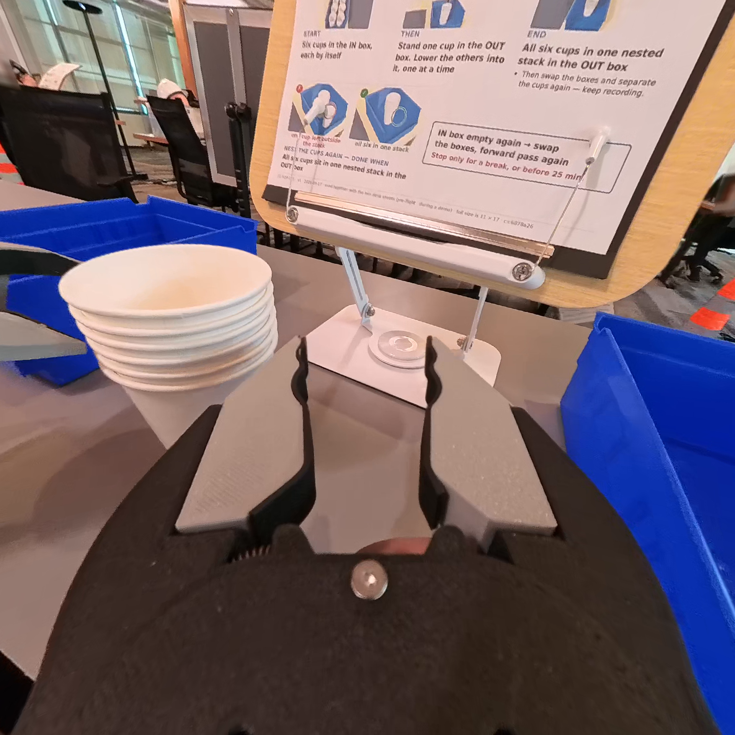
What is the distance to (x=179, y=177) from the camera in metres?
2.609

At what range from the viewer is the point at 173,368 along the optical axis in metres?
0.140

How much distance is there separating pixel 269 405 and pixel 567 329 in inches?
20.71

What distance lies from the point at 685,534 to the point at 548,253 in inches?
6.56

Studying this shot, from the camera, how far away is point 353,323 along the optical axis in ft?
1.391

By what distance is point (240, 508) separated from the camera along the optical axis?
0.064m

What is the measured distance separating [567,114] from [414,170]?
100mm

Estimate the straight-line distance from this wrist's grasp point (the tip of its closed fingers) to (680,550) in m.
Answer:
0.156

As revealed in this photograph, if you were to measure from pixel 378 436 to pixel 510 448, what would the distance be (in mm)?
202

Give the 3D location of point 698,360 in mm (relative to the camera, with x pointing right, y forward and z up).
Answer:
(290, 271, 7)

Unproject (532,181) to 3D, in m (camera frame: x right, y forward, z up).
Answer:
(0.111, 0.208, 0.125)

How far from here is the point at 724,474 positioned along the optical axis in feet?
0.903

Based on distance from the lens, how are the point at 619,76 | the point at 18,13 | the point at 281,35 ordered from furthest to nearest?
the point at 18,13, the point at 281,35, the point at 619,76

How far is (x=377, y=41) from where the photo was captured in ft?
0.762

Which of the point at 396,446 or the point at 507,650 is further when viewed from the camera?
the point at 396,446

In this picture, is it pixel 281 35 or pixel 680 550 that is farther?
pixel 281 35

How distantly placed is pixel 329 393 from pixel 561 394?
26.0cm

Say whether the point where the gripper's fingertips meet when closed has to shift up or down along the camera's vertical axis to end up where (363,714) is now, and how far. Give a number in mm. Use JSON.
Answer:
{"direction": "down", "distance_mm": 57}

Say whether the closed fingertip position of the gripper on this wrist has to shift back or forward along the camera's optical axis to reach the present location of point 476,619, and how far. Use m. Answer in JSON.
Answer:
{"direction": "back", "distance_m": 0.107}

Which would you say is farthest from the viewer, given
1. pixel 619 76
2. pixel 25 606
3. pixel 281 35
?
pixel 281 35

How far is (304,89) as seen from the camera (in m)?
0.262

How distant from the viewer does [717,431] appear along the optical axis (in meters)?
0.287

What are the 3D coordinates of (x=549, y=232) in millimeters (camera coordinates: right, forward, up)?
(123, 208, 91)

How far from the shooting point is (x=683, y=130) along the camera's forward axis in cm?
17.7

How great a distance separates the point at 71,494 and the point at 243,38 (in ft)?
2.698

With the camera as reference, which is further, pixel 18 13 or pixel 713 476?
pixel 18 13

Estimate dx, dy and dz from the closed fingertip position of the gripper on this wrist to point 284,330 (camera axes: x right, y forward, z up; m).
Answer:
(-0.108, 0.248, 0.034)
